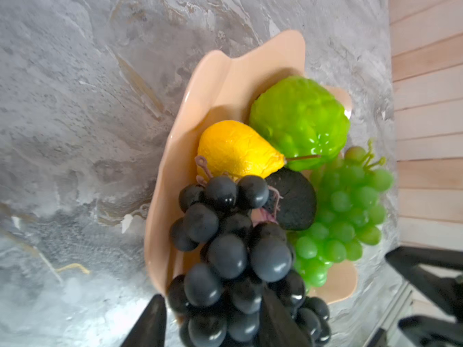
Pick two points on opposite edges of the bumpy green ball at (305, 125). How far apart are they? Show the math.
True size: about 7.0 cm
Endpoints: (270, 87), (334, 157)
Apparent size = sqrt((334 - 270)^2 + (157 - 87)^2) = 95 px
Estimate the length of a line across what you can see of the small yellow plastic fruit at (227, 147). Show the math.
True size: about 5.0 cm
Endpoints: (206, 129), (263, 178)
Apparent size = sqrt((263 - 206)^2 + (178 - 129)^2) = 75 px
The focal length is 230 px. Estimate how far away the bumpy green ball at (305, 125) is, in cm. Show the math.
Depth = focal length * true size / apparent size = 230 * 7.0 / 95 = 16.9 cm
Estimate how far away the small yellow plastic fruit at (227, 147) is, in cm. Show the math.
Depth = focal length * true size / apparent size = 230 * 5.0 / 75 = 15.3 cm
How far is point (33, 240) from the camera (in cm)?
13.7
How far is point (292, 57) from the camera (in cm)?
19.0
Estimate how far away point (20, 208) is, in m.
0.133
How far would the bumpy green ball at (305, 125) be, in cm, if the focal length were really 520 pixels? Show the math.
Depth = focal length * true size / apparent size = 520 * 7.0 / 95 = 38.3 cm
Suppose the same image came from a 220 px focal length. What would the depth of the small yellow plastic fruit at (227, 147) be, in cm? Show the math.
Depth = focal length * true size / apparent size = 220 * 5.0 / 75 = 14.7 cm
